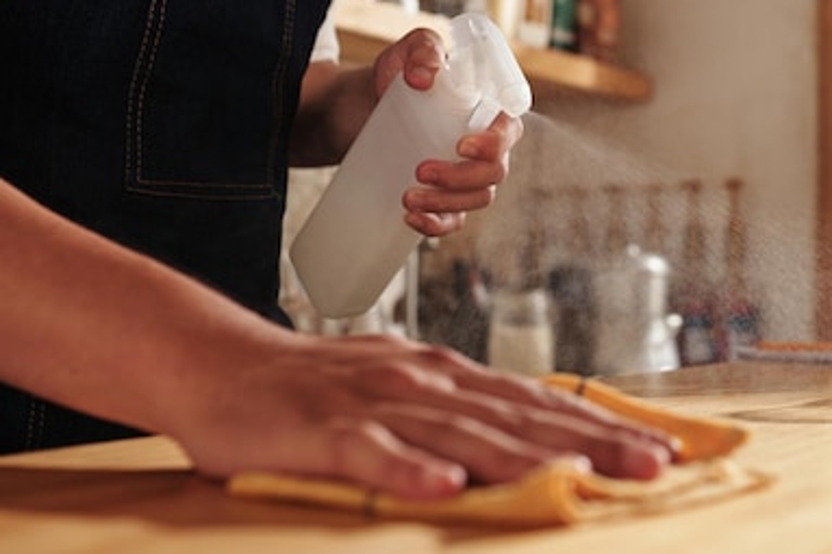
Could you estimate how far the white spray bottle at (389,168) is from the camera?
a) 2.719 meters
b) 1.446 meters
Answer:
b
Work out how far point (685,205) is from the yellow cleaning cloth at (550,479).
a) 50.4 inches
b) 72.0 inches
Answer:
b
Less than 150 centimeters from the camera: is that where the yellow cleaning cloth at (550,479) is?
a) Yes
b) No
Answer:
a
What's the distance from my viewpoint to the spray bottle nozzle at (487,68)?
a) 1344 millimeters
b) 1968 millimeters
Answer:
a
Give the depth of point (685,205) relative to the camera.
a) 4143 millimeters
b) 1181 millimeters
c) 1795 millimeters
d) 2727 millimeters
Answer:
d
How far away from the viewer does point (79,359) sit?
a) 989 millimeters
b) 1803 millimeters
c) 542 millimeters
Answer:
a
